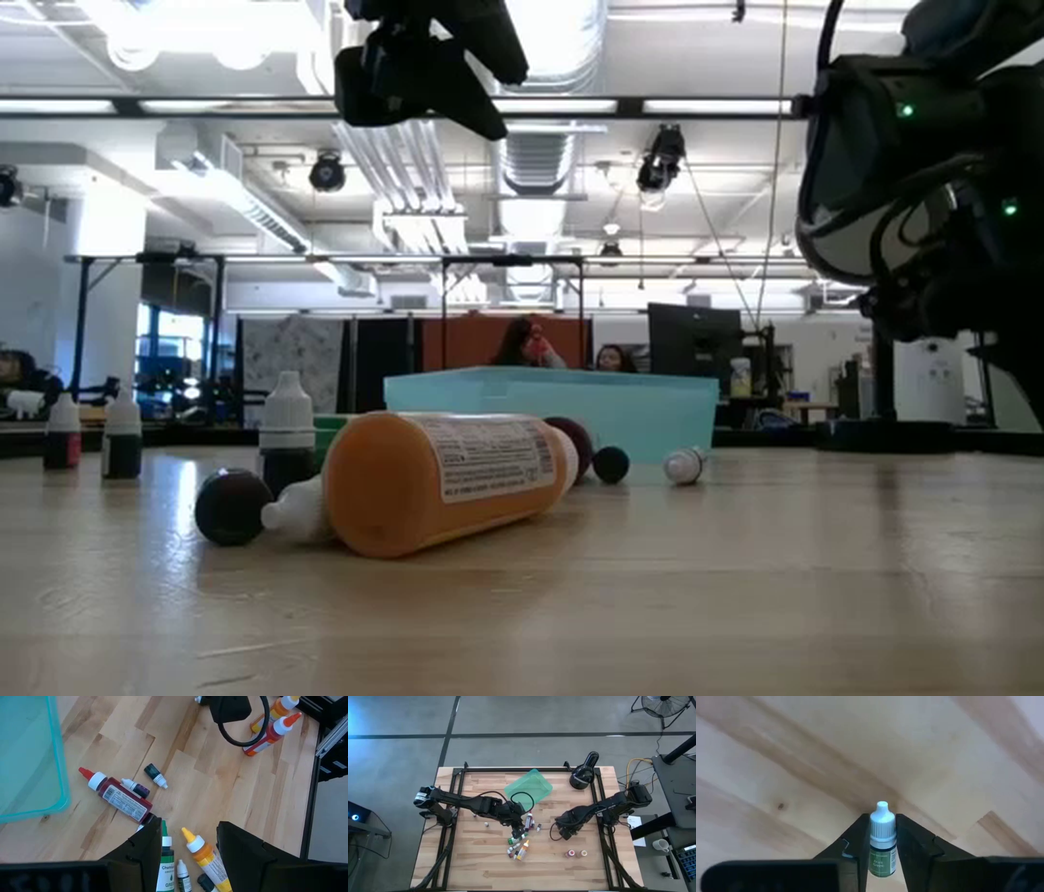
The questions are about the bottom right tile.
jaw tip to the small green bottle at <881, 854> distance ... 1.8cm
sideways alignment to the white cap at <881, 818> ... left: 0.4cm
